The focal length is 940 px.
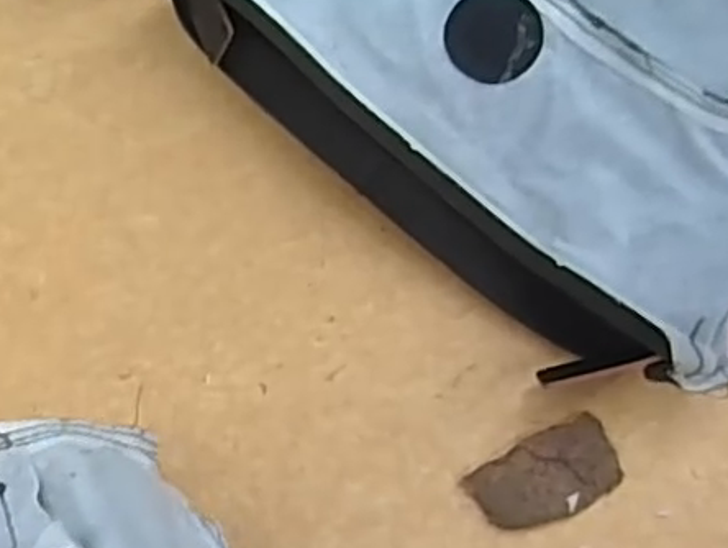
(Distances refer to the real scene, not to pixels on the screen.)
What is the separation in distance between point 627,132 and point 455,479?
0.147 metres

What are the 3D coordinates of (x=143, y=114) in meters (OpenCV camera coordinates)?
(-0.101, -0.073, 0.427)

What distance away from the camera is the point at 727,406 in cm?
36.8

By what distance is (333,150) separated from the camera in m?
0.391

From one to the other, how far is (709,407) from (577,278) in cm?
7.6

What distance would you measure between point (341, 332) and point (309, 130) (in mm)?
85

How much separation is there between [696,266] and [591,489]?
87 mm

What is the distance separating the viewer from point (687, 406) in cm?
36.7

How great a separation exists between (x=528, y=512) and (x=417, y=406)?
2.22 inches

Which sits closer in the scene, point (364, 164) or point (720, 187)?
point (720, 187)

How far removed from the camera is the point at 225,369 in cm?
36.8

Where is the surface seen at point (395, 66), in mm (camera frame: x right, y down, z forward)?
(13, -85, 380)

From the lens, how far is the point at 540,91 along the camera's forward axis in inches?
14.62

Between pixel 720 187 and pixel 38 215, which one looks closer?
pixel 720 187

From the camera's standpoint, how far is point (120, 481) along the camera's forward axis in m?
0.207

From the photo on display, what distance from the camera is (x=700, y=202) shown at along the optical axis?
0.349 meters

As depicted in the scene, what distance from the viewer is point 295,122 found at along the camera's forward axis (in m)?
0.394

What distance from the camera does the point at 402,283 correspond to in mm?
390

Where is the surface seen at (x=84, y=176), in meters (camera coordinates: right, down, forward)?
(-0.122, -0.043, 0.409)

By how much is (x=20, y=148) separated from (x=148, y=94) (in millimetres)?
62
